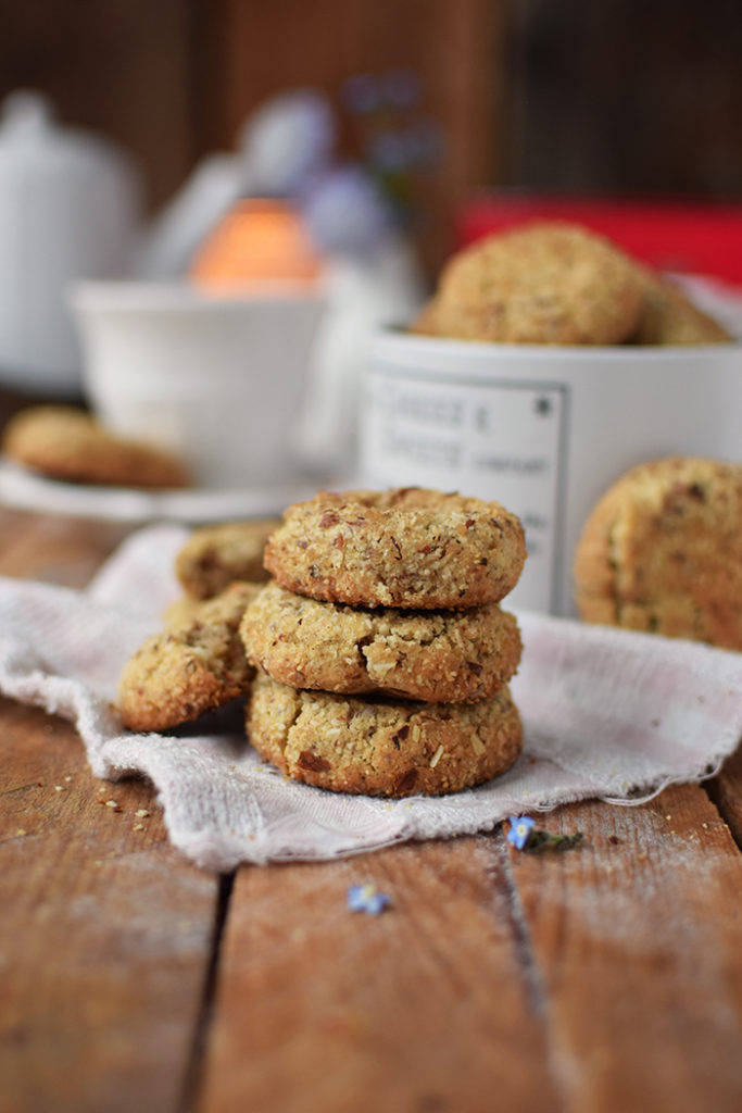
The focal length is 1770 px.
Tell me how far into the scene the small blue flower on table at pixel (x=539, y=836) sits, measured from the camera. Use cm. Use a full sentence.
The small blue flower on table at pixel (x=539, y=836) lies at roughly 35.1 cm from the camera.
From end to end, how long is the printed label on container in cm? Use a full sentence.
The real-world length of the printed label on container comes to approximately 6.1 cm.
How far away from the viewer does the round golden cookie at pixel (x=380, y=648) sit in cm? Use a full sentence.
In camera coordinates, the round golden cookie at pixel (x=380, y=648) has a depth of 35.5 cm.
